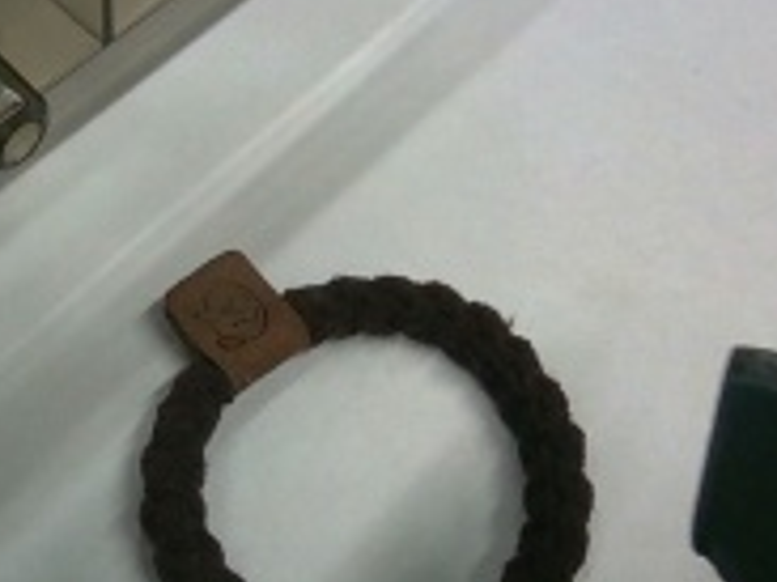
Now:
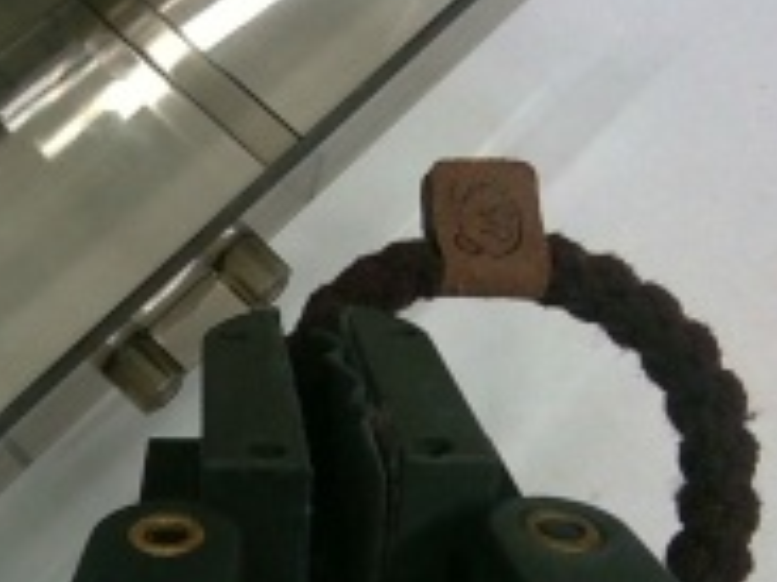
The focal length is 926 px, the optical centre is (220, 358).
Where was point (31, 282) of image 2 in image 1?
out of view
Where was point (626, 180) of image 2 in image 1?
[569, 77]
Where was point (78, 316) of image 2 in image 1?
out of view
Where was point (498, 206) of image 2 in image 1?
moved
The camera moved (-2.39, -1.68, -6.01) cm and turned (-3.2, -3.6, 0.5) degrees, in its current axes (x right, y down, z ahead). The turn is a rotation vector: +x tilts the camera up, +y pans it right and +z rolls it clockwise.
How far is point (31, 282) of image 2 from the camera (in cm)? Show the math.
Same point in image 1: out of view, so can't triangulate
Estimated depth ≈ 20.6 cm
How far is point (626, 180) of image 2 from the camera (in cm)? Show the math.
Same point in image 1: (569, 77)
Lens distortion: small
With the camera's turn undone = (569, 77) rotated by (3.2, 3.6, -0.5) degrees = (642, 8)
Disparity in y = 8 − 180 = -172 px
Pixels from centre = 8 − 358 = -350 px
Depth = (focal length × move down − pixels from centre × move ahead) ÷ disparity = (926 × (-1.68) − (-350) × (-6.01)) ÷ (-172) = (-1555.68 − 2103.5) ÷ (-172) = -3659.18 ÷ (-172) = 21.3 cm
